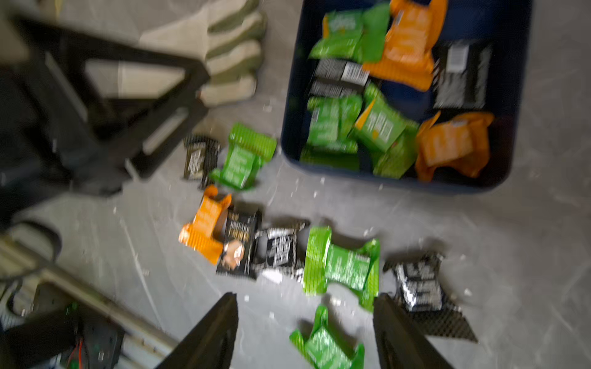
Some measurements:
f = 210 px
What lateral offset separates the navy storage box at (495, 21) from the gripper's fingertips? Right: 18.5 cm
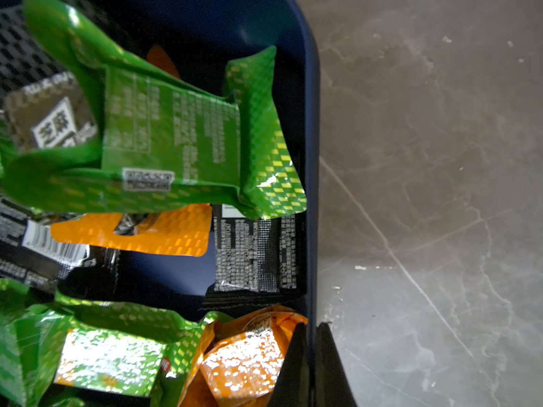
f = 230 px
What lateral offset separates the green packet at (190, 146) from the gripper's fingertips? Left: 4.4 cm
